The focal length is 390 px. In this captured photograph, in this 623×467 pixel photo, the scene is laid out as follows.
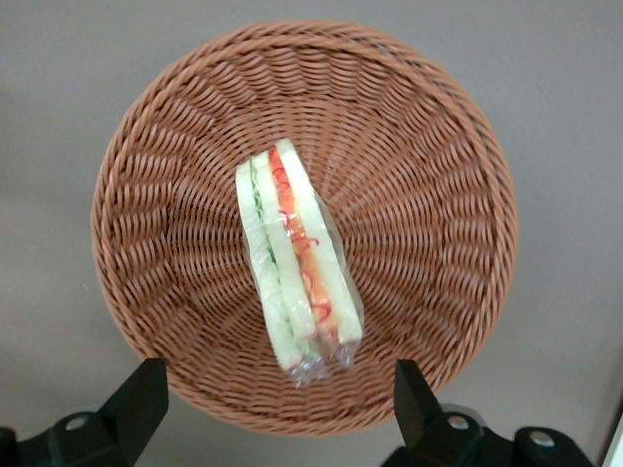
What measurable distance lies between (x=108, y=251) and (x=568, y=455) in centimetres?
27.0

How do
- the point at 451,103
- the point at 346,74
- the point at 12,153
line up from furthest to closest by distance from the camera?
the point at 12,153, the point at 346,74, the point at 451,103

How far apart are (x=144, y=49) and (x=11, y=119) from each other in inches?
4.74

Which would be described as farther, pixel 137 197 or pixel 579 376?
pixel 579 376

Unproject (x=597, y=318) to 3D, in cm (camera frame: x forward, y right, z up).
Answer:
(33.3, 24.9, -7.4)

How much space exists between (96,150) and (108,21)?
0.096 metres

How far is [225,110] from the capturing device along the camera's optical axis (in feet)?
0.939

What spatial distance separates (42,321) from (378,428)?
316 mm

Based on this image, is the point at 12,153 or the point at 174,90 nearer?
the point at 174,90

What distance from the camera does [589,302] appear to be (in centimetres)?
33.0

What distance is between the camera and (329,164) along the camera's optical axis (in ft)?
0.954

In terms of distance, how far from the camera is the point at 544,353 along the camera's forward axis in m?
0.339

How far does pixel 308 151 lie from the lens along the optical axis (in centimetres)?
29.1

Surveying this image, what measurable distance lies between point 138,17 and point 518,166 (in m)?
0.315

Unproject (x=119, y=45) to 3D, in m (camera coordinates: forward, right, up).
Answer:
(0.295, -0.146, 0.142)

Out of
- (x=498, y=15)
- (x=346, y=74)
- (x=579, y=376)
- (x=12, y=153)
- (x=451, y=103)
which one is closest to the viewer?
(x=451, y=103)

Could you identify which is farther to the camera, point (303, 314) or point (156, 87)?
point (156, 87)

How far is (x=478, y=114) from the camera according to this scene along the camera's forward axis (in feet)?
0.804

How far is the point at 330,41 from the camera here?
0.240 meters

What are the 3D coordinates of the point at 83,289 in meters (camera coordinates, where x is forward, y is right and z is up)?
(0.332, -0.196, -0.048)

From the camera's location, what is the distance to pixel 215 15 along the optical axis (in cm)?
29.1

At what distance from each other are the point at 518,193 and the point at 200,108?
255mm

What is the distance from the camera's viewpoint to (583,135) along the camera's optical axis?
30.4 cm
